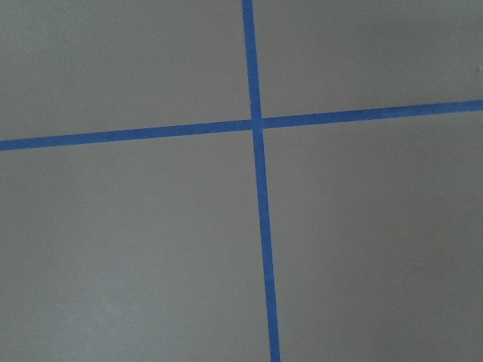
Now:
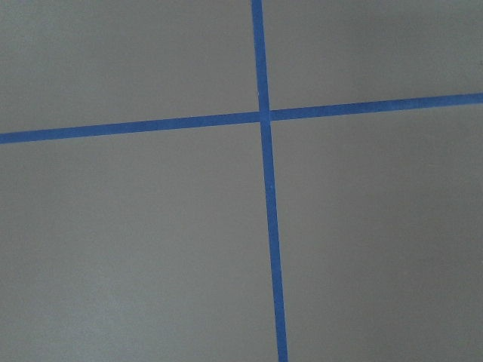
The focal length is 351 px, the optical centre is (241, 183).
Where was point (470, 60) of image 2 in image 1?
[466, 67]
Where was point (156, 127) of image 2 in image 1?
[149, 135]
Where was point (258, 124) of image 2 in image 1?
[250, 131]
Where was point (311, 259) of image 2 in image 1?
[303, 266]
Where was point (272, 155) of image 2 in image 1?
[265, 163]
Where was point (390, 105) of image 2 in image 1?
[384, 112]
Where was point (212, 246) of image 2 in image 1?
[205, 252]
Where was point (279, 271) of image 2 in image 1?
[271, 278]
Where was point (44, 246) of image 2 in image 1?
[42, 250]
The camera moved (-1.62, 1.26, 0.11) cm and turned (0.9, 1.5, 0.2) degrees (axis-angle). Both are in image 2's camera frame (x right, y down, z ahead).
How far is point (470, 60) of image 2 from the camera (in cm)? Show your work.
In image 1: (466, 67)
Lens distortion: small
Corrected for the turn = (466, 67) rotated by (-0.9, -1.5, -0.2) degrees = (452, 74)
Disparity in x = 452 - 470 = -18 px
Pixels from centre = 452 - 241 = 211 px
Depth = (focal length × move right - pixels from centre × move ahead) / disparity = (351 × (-1.62) - 211 × 0.11) / (-18) = (-568.62 - 23.21) / (-18) = -591.83 / (-18) = 32.9 cm
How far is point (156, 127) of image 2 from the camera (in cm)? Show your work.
In image 1: (149, 135)
Lens distortion: small
Corrected for the turn = (149, 135) rotated by (-0.9, -1.5, -0.2) degrees = (139, 141)
Disparity in x = 139 - 156 = -17 px
Pixels from centre = 139 - 241 = -102 px
Depth = (focal length × move right - pixels from centre × move ahead) / disparity = (351 × (-1.62) - (-102) × 0.11) / (-17) = (-568.62 - (-11.22)) / (-17) = -557.4 / (-17) = 32.8 cm
